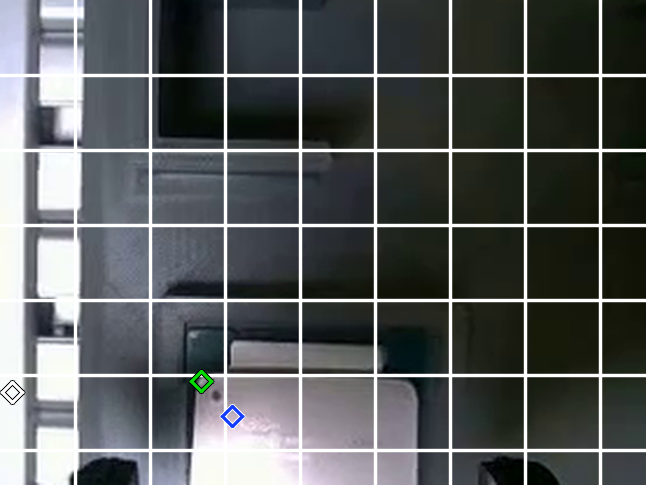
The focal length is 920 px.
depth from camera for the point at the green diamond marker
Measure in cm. The point at the green diamond marker sits about 17 centimeters away.
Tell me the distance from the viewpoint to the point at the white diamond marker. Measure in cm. 19 centimeters, roughly.
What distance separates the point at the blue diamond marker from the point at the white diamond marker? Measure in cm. They're about 5 centimeters apart.
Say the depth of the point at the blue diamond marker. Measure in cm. 17 centimeters from the camera.
